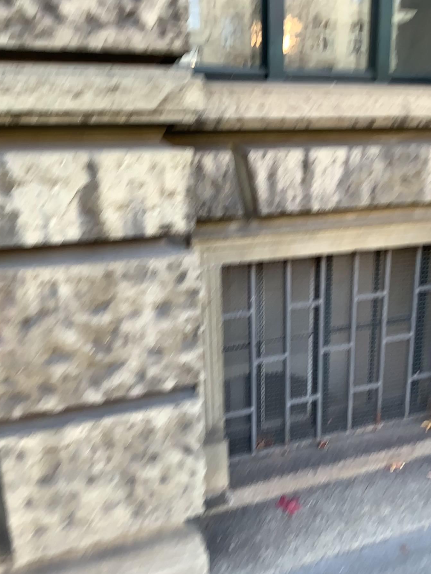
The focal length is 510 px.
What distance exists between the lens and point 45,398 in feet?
5.05

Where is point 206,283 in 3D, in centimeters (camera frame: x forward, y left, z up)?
(196, 3, 1)

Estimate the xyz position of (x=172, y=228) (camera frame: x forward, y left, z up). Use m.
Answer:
(1.57, 0.13, 0.18)

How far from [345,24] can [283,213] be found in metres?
3.22

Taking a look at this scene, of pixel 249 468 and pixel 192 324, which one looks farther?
pixel 249 468

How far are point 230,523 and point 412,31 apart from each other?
9.75ft

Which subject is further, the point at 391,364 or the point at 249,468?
the point at 391,364

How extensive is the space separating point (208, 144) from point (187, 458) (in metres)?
1.11

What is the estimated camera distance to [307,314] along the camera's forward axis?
238cm

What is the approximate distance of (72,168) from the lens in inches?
55.2

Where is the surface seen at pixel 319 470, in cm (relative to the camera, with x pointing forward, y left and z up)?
(241, -49, -87)

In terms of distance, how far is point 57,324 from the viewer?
4.89ft

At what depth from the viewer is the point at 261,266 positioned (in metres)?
2.23

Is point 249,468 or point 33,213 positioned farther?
point 249,468

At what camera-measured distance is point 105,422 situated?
162 centimetres

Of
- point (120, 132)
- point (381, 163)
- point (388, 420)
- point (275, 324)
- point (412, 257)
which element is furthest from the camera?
point (388, 420)

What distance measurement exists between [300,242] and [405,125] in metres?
0.66

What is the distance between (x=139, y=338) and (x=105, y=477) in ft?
1.60

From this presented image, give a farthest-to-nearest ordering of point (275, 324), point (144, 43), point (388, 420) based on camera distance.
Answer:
point (388, 420)
point (275, 324)
point (144, 43)

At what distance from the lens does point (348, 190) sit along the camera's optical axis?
2069 mm

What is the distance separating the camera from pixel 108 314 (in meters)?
1.53

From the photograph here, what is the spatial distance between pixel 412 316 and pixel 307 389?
0.66 m

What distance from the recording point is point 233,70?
2029 mm
